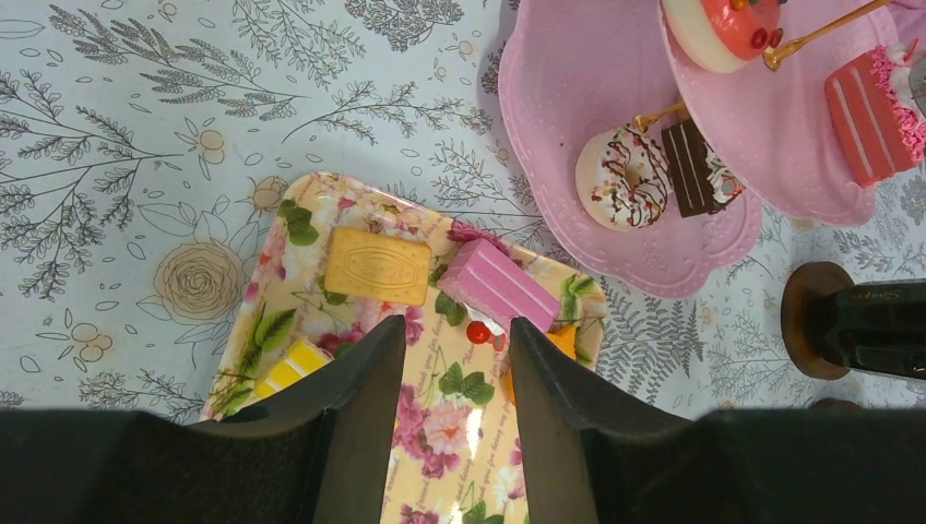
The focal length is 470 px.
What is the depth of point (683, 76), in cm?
20.9
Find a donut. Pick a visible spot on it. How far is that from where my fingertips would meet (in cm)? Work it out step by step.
Where the fingertips would meet: pixel (458, 326), depth: about 14.9 cm
Donut: pixel (621, 175), depth: about 29.9 cm
Forward = object depth - fingertip depth = 29.9 - 14.9 = 15.0 cm
Right of the fingertips: about 10.2 cm
Down from the fingertips: about -7.7 cm
Distance = sqrt(forward^2 + right^2 + down^2) = sqrt(15.0^2 + 10.2^2 + (-7.7)^2) = 19.7 cm
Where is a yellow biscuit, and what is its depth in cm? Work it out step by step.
Position in the image: (377, 264)
Opposite edges: (329, 258), (427, 274)
Span in the image = sqrt((427 - 329)^2 + (274 - 258)^2) = 99 px
Real span: about 5.4 cm
Distance = focal length * real span / span in the image = 470 * 5.4 / 99 = 25.6 cm
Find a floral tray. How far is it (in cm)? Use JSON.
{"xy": [454, 477], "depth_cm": 27.2}
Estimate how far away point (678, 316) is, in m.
0.363
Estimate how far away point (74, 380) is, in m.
0.207
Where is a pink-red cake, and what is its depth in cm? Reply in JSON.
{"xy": [879, 122], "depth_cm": 26.0}
